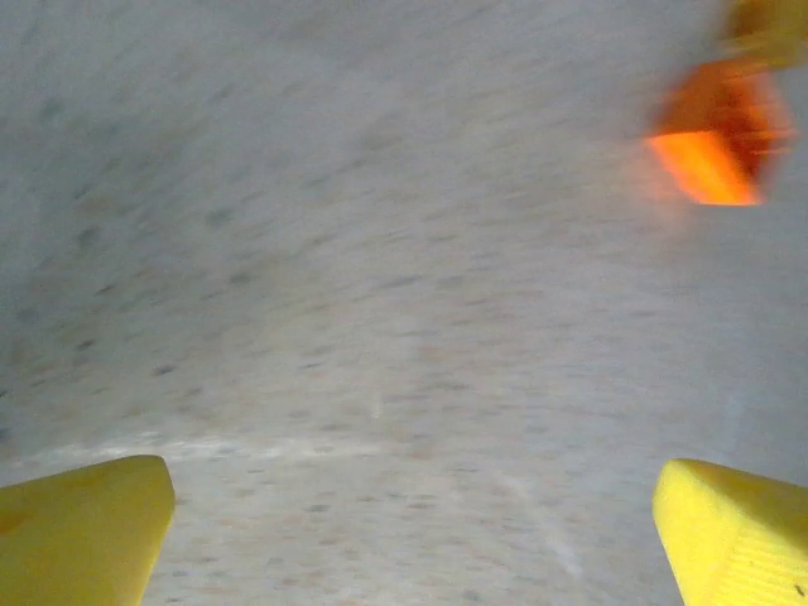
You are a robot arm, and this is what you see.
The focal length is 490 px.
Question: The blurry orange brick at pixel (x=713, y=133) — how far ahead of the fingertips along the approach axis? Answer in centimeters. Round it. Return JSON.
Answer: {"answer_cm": 12}

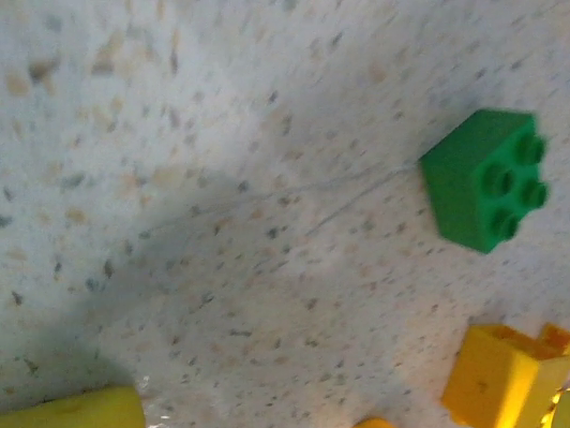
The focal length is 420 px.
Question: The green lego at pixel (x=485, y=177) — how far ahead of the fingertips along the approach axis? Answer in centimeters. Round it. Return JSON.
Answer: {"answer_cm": 5}

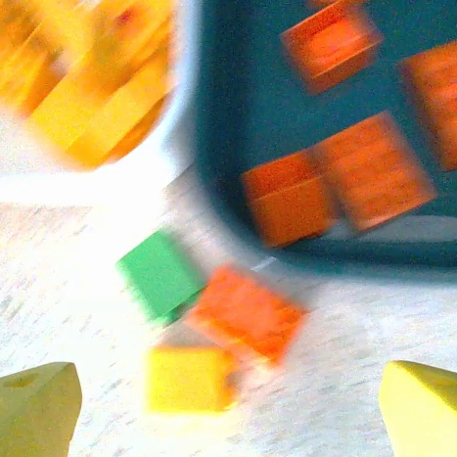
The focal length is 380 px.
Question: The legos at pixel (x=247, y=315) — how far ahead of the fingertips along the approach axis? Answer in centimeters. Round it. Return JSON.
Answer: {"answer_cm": 8}

